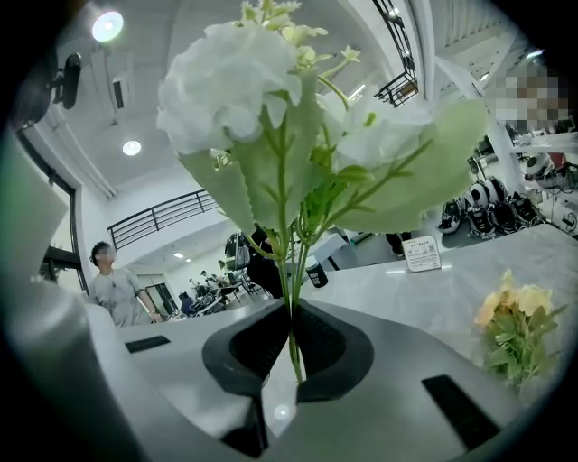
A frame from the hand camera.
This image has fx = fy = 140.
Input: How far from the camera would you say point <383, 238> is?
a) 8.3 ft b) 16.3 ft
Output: a)
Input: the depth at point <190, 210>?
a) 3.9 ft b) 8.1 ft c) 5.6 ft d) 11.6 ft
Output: d)
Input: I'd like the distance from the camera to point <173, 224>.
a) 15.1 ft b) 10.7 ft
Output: b)
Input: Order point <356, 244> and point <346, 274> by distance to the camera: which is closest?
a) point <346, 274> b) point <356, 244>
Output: a)
